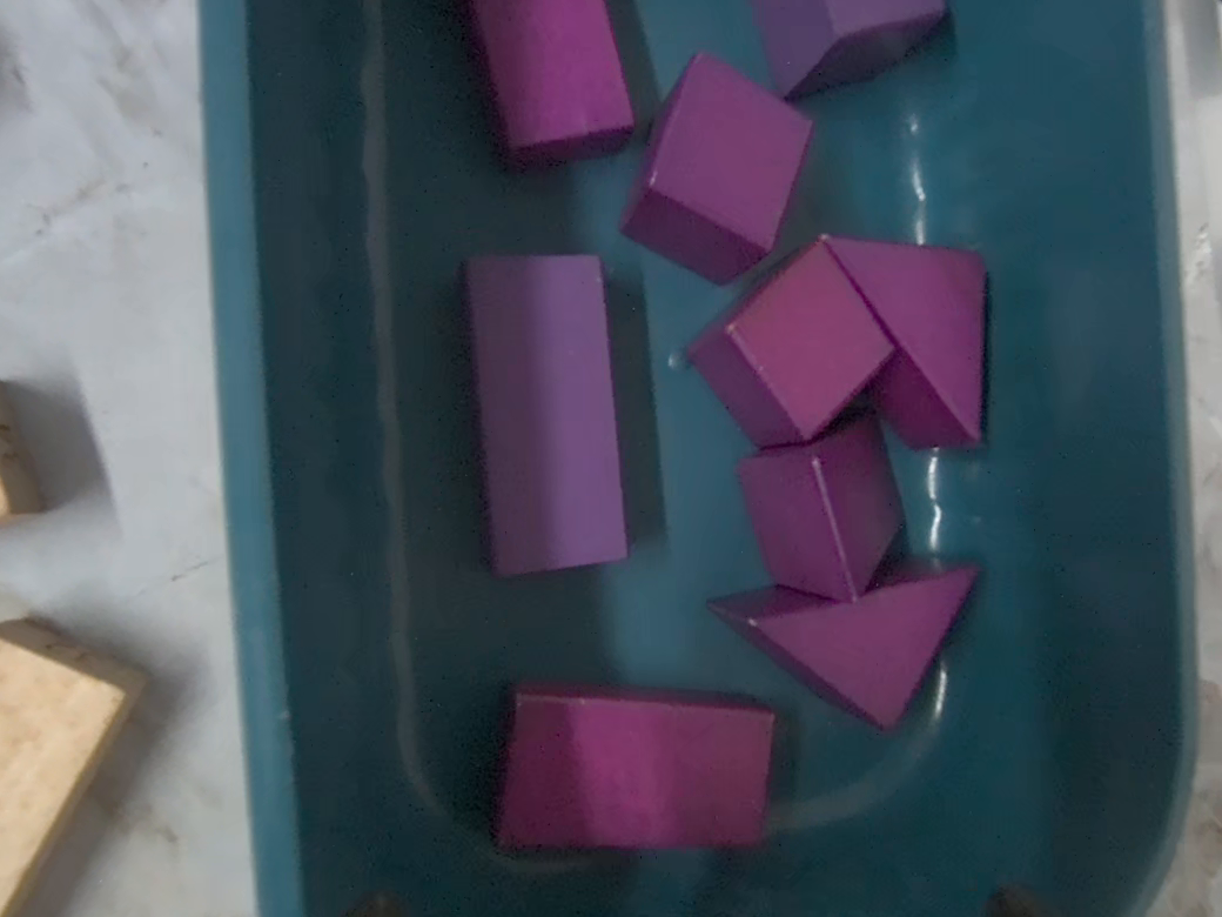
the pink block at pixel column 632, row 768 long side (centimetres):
5.7
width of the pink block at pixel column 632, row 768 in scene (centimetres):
3.2
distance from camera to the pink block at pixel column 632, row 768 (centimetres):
16.7
